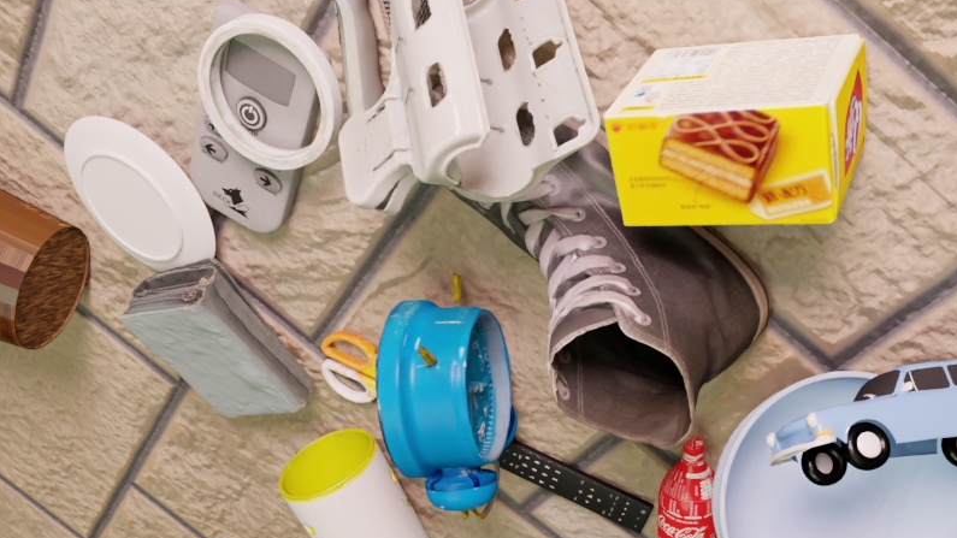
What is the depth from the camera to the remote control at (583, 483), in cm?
79.8
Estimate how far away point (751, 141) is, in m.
0.51
